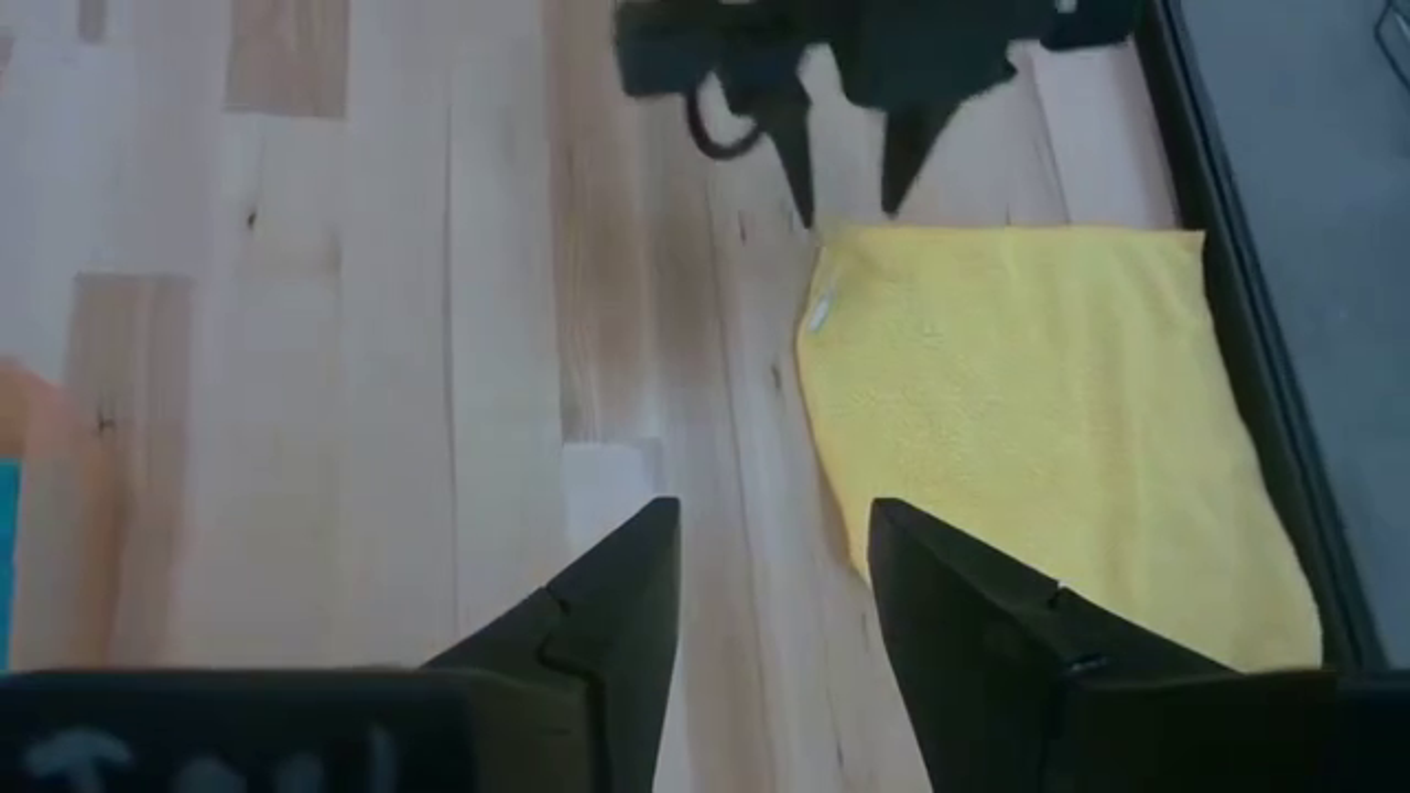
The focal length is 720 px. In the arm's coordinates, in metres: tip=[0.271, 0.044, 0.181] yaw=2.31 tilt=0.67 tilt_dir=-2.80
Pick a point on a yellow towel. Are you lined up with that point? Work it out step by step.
Yellow towel: pixel (1021, 397)
Going straight down, the gripper lands at: (590, 562)
Error right in the picture ≈ 0.228 m
Error up in the picture ≈ 0.088 m
Picture right, in the arm's axes = (cos(yaw), sin(yaw)) = (cos(2.31), sin(2.31)) = (-0.674, 0.739)
Picture up, in the arm's axes = (-sin(yaw), cos(yaw)) = (-0.739, -0.674)
Move = error right × picture right + error up × picture up = 0.228 × (-0.674, 0.739) + 0.088 × (-0.739, -0.674) = (-0.219, 0.109) m
Goal = tip + move = (0.271, 0.044) + (-0.219, 0.109) = (0.052, 0.153) m
Length of the move = √((-0.219)² + 0.109²) = 0.245 m
Lined up (within 0.02 m)? 0.245 ≥ 0.02, so no
